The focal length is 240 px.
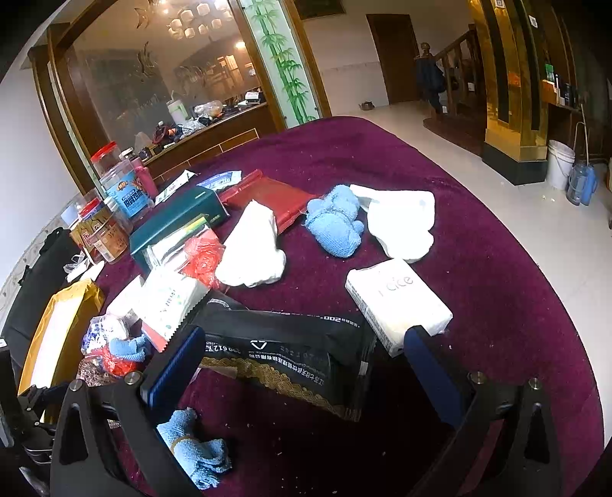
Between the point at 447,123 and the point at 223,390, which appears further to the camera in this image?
the point at 447,123

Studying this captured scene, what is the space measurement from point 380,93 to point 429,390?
16.232ft

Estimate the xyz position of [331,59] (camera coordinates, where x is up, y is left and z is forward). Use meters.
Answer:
(3.385, -0.449, 3.179)

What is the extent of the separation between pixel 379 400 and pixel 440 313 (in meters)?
0.065

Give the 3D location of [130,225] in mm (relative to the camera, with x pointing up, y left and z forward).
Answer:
(63, 442, 472)

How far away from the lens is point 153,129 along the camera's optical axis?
115.0cm

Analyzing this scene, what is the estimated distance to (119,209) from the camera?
0.448 meters

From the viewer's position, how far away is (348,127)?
0.514 meters

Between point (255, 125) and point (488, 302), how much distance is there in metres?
1.255

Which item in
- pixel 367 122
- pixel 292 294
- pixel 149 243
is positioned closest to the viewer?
pixel 292 294

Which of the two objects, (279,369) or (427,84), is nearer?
(279,369)

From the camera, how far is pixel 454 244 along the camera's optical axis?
0.178 m

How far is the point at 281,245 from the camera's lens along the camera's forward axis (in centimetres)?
25.1

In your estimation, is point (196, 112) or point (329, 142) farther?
point (196, 112)

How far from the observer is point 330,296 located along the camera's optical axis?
0.184 m

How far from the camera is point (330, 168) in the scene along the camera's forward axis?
0.365 metres

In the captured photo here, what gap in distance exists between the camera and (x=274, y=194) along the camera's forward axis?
29.7cm

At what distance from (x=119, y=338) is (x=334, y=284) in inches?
9.45

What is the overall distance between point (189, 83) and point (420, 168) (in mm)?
1416

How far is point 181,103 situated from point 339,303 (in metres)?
1.508

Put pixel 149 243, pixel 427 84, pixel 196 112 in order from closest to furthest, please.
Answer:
pixel 149 243 < pixel 196 112 < pixel 427 84

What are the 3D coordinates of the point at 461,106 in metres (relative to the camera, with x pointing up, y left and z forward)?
(1.856, -1.998, 2.120)

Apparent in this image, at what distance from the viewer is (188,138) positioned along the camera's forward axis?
104.9 cm
